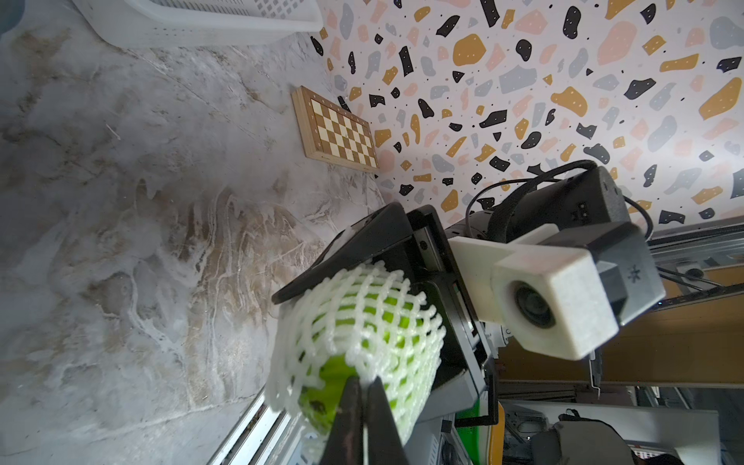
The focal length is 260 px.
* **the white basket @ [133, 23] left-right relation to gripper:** left
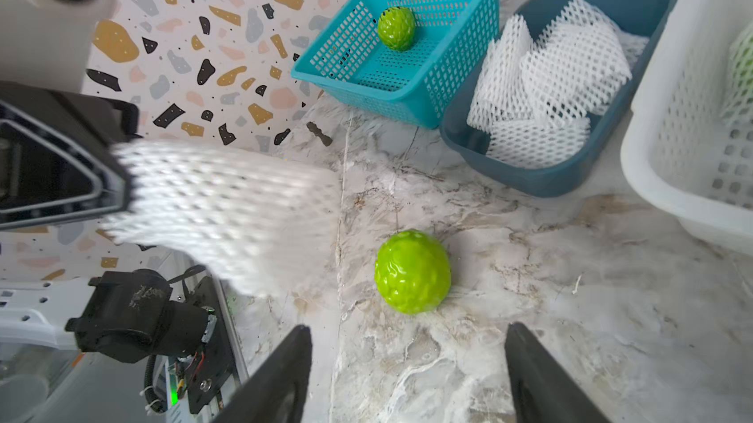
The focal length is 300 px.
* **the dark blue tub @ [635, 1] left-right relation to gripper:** right
